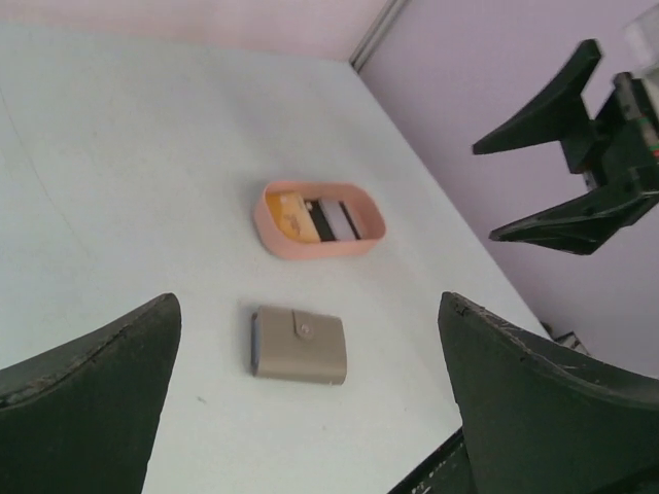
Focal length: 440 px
straight-line distance pixel column 277, row 235 to pixel column 595, row 389 (cm): 47
further back: pixel column 124, row 465 or pixel column 277, row 235: pixel column 277, row 235
pixel column 179, row 61 depth value (cm): 67
